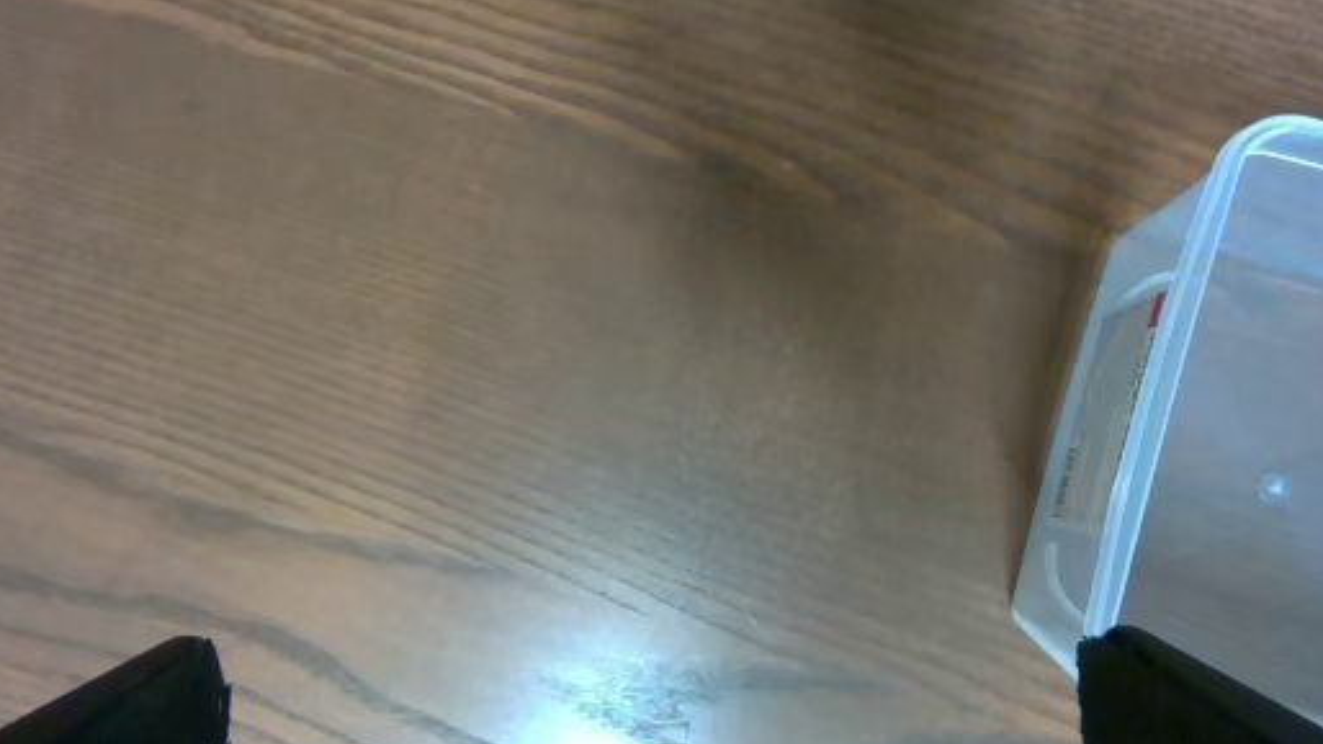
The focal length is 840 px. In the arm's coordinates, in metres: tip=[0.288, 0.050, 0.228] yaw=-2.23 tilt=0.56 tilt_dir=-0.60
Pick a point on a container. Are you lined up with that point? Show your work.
Container: pixel (1267, 513)
Where the gripper would land: (699, 524)
Offset right in the picture ≈ 0.221 m
Offset up in the picture ≈ 0.005 m
Picture right, in the arm's axes = (cos(yaw), sin(yaw)) = (cos(-2.23), sin(-2.23)) = (-0.612, -0.790)
Picture up, in the arm's axes = (-sin(yaw), cos(yaw)) = (0.790, -0.612)
Move = offset right · picture right + offset up · picture up = 0.221 · (-0.612, -0.790) + 0.005 · (0.790, -0.612) = (-0.131, -0.178) m
New position = tip + move = (0.288, 0.050) + (-0.131, -0.178) = (0.157, -0.128) m
Distance to move = √((-0.131)² + (-0.178)²) = 0.221 m
Lined up (within 0.02 m)? 0.221 ≥ 0.02, so no
